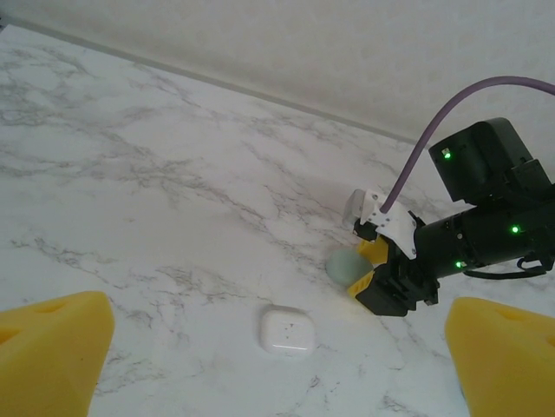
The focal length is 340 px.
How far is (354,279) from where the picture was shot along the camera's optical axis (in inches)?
16.69

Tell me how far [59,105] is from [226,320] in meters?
0.350

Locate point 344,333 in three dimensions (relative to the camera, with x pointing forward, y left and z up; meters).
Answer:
(0.392, -0.080, -0.145)

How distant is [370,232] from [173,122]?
317 mm

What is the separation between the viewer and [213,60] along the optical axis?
22.18 inches

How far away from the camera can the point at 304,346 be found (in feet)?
1.152

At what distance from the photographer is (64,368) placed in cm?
7.0

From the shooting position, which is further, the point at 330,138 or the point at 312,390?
the point at 330,138

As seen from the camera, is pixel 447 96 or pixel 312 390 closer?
pixel 312 390

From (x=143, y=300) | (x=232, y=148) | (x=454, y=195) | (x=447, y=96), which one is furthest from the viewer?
(x=447, y=96)

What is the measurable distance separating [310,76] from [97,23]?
34.7 cm

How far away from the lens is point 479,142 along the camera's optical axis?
0.953ft

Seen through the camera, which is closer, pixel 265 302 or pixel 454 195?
pixel 454 195

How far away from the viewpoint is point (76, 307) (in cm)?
7.4

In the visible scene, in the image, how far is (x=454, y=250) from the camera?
321 millimetres

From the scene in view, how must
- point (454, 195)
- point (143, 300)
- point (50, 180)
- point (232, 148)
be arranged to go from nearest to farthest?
point (454, 195), point (143, 300), point (50, 180), point (232, 148)

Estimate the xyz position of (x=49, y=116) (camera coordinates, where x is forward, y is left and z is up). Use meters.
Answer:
(0.421, 0.285, 0.114)

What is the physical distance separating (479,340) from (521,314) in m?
0.010

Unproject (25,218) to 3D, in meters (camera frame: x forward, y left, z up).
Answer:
(0.346, 0.259, -0.011)

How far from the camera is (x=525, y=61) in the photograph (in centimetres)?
54.0

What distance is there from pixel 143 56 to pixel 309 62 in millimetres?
273

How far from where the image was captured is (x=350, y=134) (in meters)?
0.605

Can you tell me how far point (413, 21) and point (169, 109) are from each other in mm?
383
